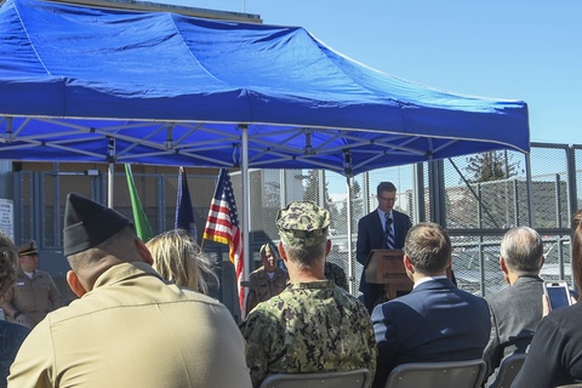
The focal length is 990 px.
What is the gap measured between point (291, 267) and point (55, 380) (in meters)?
2.08

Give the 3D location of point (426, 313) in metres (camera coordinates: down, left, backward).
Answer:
(0.59, -0.66, -4.92)

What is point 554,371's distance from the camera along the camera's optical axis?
3663 millimetres

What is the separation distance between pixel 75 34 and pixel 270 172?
8.52 m

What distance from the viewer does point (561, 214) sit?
16.1 meters

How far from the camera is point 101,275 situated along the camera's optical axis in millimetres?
2906

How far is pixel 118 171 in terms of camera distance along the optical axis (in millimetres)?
21104

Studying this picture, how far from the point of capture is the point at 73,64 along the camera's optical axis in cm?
837

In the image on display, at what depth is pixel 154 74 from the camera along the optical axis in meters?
8.61

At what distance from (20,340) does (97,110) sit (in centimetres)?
414

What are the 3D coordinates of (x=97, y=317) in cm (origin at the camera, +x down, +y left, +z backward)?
(33, 53, -266)

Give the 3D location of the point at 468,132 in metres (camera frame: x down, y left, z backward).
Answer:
(-0.56, -1.64, -9.51)

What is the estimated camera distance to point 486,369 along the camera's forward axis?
510 centimetres

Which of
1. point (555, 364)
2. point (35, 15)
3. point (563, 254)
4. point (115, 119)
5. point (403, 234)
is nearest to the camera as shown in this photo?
point (555, 364)

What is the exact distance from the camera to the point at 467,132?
9.50m

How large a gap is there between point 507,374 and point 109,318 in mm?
3175

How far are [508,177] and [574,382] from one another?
39.9ft

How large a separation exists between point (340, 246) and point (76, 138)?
678 cm

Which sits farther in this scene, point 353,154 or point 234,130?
point 353,154

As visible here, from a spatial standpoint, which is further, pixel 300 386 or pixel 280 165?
pixel 280 165

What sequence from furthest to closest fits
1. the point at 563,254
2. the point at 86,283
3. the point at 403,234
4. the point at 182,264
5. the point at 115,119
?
1. the point at 563,254
2. the point at 403,234
3. the point at 115,119
4. the point at 182,264
5. the point at 86,283

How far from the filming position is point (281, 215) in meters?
4.70

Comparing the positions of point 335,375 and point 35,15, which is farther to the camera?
point 35,15
